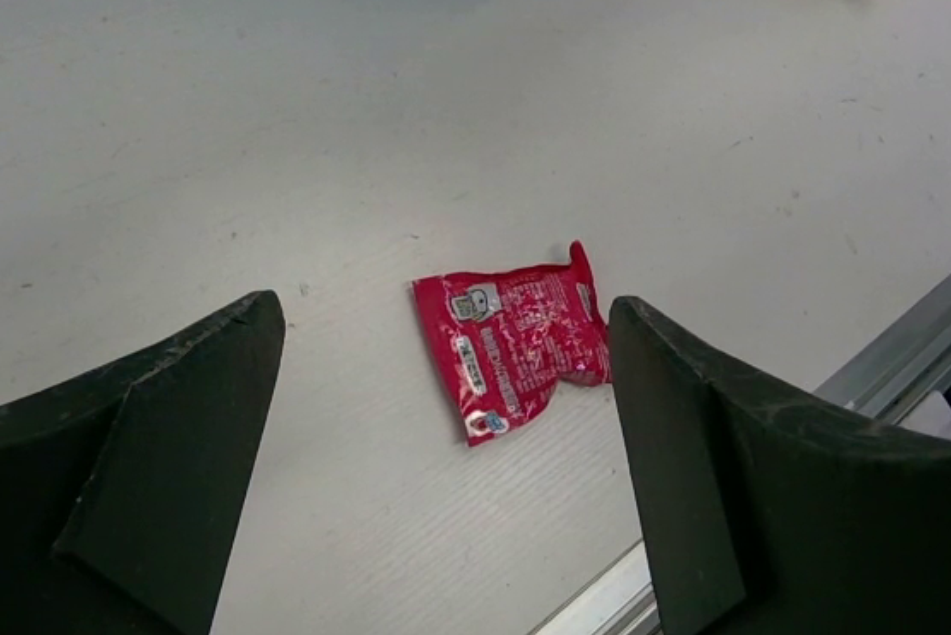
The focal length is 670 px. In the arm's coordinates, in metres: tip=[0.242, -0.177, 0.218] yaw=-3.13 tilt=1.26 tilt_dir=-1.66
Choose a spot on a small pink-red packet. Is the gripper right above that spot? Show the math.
Small pink-red packet: at (507, 334)
Going straight down, the gripper lands at: (335, 405)
Gap right in the image ≈ 0.084 m
Gap up in the image ≈ 0.038 m
Image right, in the arm's axes = (cos(yaw), sin(yaw)) = (cos(-3.13), sin(-3.13)) = (-1.000, -0.012)
Image up, in the arm's axes = (-sin(yaw), cos(yaw)) = (0.012, -1.000)
Move = gap right * image right + gap up * image up = 0.084 * (-1.000, -0.012) + 0.038 * (0.012, -1.000) = (-0.084, -0.039) m
New position = tip + move = (0.242, -0.177) + (-0.084, -0.039) = (0.158, -0.216) m
Distance to move = sqrt((-0.084)^2 + (-0.039)^2) = 0.093 m
Lined up (within 0.02 m)? 0.093 >= 0.02, so no
